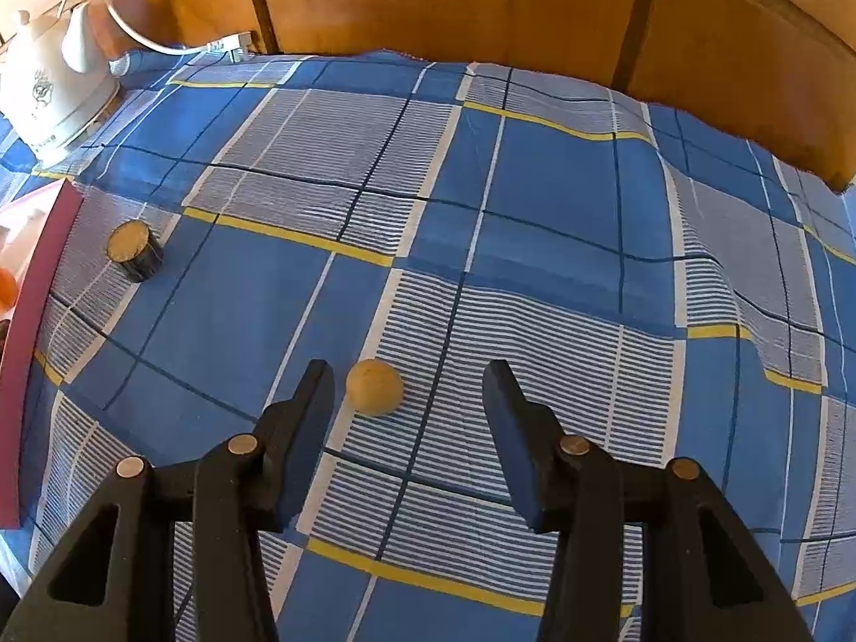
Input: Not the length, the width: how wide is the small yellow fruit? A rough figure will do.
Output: 3 cm
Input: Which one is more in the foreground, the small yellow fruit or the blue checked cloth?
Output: the small yellow fruit
